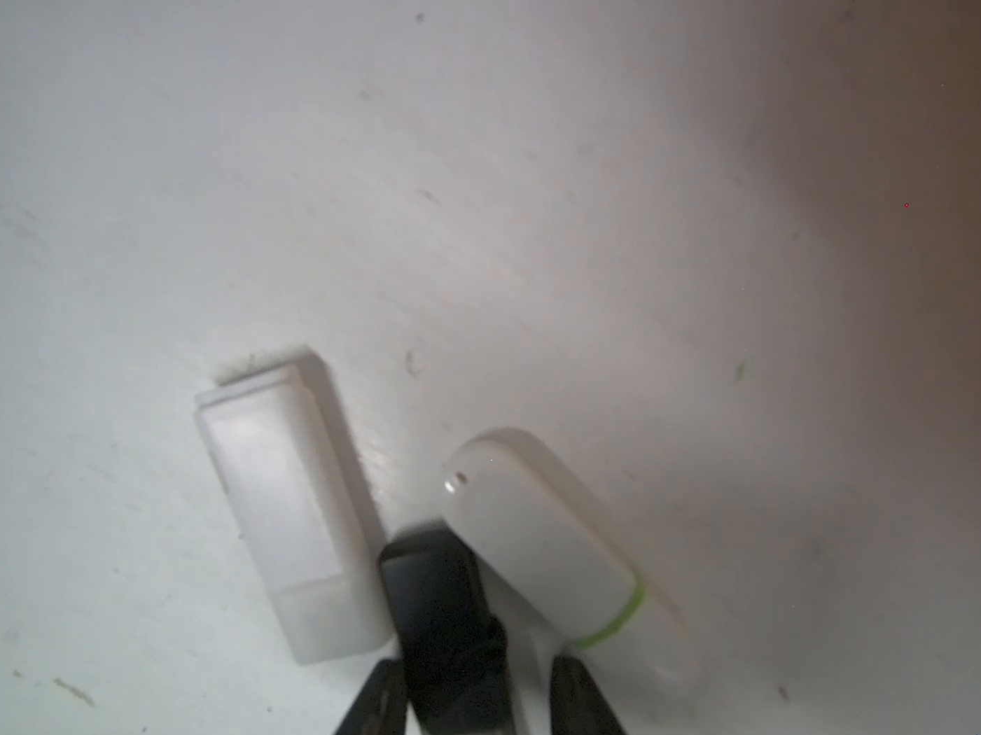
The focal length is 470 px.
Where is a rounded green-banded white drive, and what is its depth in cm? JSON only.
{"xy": [543, 532], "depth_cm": 8.3}
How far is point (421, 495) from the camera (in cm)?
8.5
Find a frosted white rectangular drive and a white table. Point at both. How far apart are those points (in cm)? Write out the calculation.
Frosted white rectangular drive: pixel (287, 501), depth ~ 8.2 cm
White table: pixel (83, 218), depth ~ 7.5 cm
Offset in the image plane ~ 5.3 cm
Depth offset = 8.2 - 7.5 = 0.7 cm
Distance = sqrt(offset in the image plane**2 + depth offset**2) = sqrt(5.3**2 + 0.7**2) = 5.3 cm
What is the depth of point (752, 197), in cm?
6.9
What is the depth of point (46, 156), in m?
0.073
